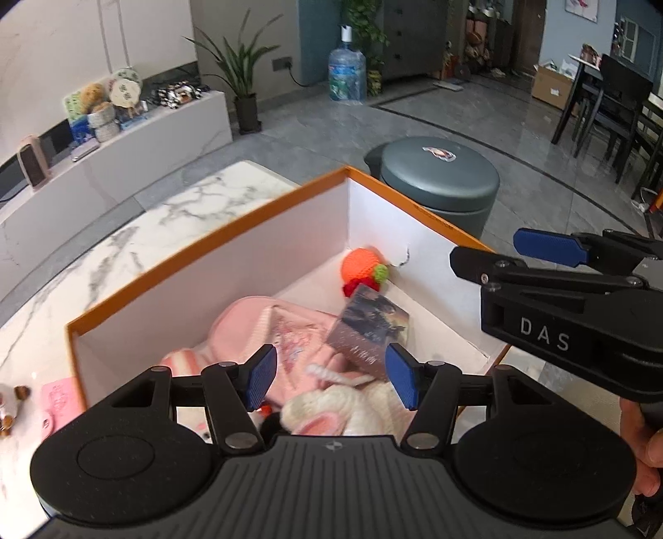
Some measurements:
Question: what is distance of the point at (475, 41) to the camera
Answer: ~3.05 m

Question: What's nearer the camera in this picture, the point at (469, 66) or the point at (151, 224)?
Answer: the point at (151, 224)

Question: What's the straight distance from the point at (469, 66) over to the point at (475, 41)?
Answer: ~0.74 m

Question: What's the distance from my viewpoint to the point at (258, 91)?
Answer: ~1.70 m

